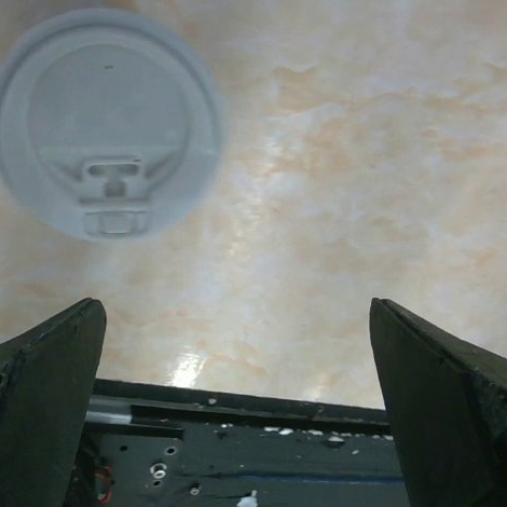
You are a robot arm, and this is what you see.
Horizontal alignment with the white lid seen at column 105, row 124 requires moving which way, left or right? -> left
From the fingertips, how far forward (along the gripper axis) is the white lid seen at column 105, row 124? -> 0.062 m
